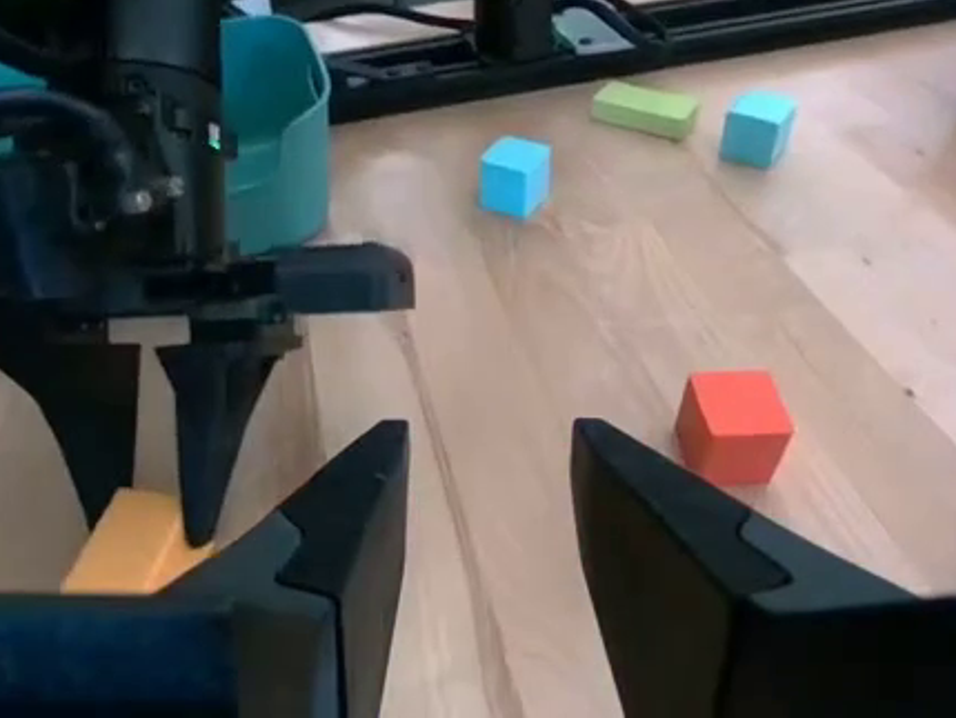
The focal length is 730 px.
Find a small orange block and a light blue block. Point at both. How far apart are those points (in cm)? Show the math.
Small orange block: at (734, 421), depth: about 25.1 cm
Light blue block: at (516, 158), depth: about 38.4 cm
Difference across the image: about 13.4 cm
Depth difference = 38.4 - 25.1 = 13.3 cm
Distance = sqrt(difference across the image^2 + depth difference^2) = sqrt(13.4^2 + 13.3^2) = 18.9 cm
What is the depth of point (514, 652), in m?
0.230
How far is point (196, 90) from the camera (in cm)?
23.0
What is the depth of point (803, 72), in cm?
49.2
